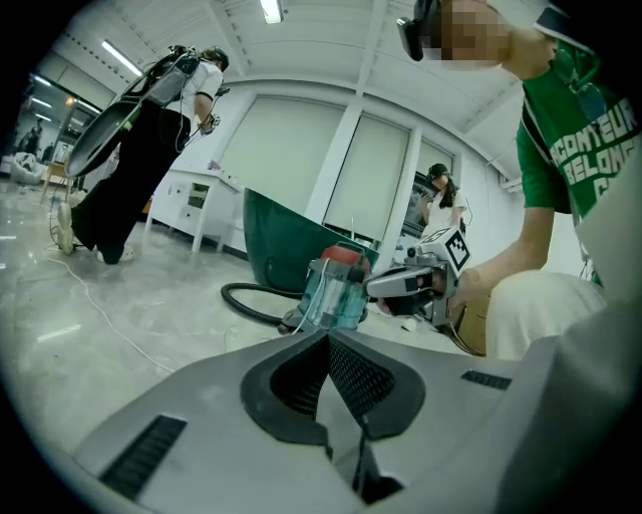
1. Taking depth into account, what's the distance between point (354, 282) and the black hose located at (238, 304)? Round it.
52 cm
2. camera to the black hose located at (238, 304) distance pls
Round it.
62 cm
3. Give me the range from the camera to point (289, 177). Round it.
179 cm
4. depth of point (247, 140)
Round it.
176 cm
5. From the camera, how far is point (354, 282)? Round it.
57 cm
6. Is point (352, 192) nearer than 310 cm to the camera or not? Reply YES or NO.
YES
